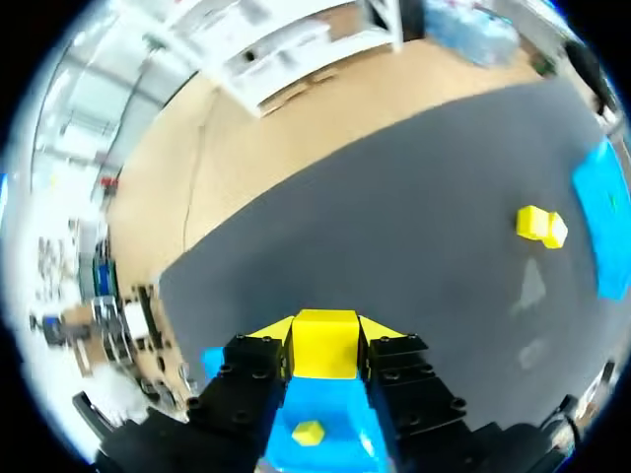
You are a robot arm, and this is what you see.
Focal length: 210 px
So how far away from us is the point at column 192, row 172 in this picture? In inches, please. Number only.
50.9

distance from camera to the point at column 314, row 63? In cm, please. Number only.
89.5

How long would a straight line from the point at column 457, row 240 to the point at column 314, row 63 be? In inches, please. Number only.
50.5

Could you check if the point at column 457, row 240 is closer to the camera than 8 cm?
no

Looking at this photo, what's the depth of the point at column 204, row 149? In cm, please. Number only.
127.7

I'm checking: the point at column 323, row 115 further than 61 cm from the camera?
yes

